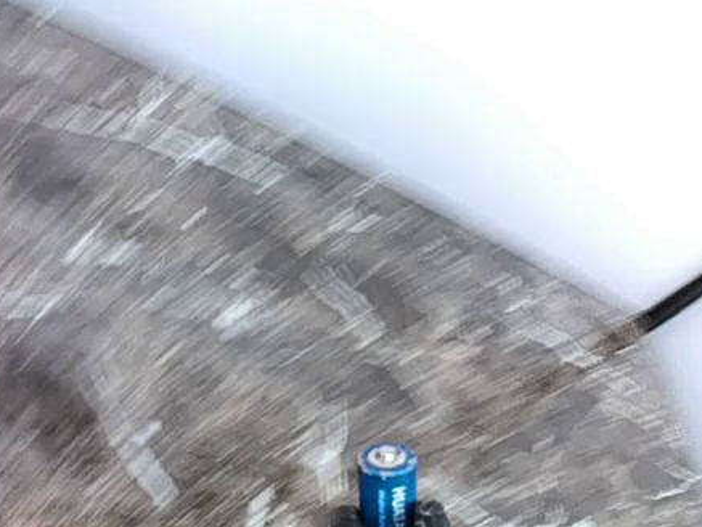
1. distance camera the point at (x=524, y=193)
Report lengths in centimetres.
67
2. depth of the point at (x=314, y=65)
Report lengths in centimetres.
53
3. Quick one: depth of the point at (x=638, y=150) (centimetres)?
62
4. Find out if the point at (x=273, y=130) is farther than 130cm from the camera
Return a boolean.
False
